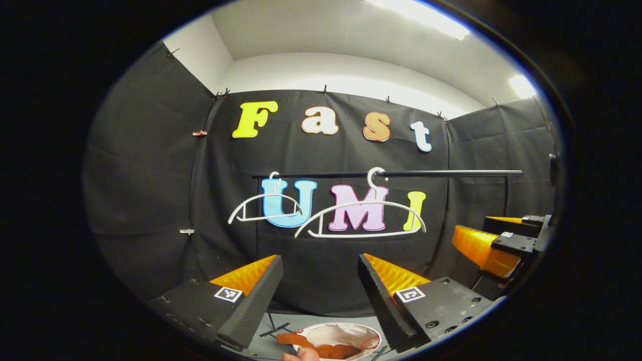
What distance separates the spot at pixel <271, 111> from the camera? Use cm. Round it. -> Looks like 93 centimeters.
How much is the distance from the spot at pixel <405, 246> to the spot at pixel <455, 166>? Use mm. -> Approximately 798 millimeters.
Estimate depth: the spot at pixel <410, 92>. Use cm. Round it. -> About 104 centimeters from the camera.
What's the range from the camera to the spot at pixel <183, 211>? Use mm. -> The spot at pixel <183, 211> sits about 729 millimeters away.
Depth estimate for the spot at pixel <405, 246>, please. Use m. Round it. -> 0.90 meters or so.
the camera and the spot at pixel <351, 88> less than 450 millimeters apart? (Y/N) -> N.
